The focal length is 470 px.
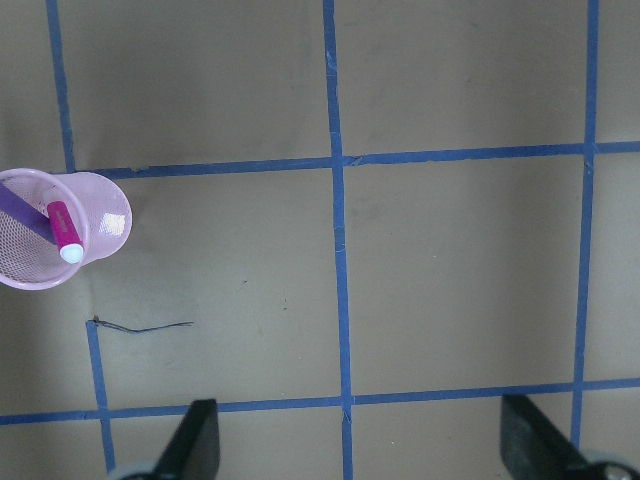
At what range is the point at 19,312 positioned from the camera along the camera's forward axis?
452 millimetres

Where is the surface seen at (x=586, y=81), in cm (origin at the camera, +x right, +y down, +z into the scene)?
(24.4, -14.7, 42.8)

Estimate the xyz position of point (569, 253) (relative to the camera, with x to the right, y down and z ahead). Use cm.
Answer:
(24.2, 1.3, 45.4)

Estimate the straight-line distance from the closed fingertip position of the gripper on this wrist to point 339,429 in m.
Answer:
0.348

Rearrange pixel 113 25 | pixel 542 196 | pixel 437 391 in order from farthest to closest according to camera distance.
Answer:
1. pixel 437 391
2. pixel 542 196
3. pixel 113 25

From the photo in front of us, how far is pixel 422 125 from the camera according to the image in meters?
0.431

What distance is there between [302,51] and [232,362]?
0.305m

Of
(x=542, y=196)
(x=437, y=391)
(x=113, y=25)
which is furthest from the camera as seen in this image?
(x=437, y=391)

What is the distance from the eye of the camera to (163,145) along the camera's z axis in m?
0.429

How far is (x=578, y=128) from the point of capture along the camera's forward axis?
43.5 centimetres

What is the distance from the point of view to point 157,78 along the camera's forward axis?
0.419 m

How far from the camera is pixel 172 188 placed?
0.436 meters

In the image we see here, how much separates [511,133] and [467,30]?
102 mm

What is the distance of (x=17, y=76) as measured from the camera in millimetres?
416

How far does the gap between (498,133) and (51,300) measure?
1.497 ft

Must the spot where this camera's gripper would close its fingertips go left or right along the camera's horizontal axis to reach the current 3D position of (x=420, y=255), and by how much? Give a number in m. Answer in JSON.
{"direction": "right", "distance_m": 0.084}

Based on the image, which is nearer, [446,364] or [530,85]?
[530,85]

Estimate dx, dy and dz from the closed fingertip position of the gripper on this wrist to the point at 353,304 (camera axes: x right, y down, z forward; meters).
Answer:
(0.019, 0.006, 0.298)

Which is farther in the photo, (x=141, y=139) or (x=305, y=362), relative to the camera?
(x=305, y=362)

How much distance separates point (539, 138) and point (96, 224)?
0.395 metres

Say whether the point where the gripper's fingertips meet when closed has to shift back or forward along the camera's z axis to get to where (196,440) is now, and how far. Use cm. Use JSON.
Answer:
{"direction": "back", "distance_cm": 3.8}

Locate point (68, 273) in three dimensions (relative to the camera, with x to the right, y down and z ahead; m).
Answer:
(-0.189, 0.025, 0.347)

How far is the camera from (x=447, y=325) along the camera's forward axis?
464 millimetres

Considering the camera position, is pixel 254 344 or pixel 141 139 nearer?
pixel 141 139

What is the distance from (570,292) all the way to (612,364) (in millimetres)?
92

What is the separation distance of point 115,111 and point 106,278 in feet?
0.517

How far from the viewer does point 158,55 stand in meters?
0.416
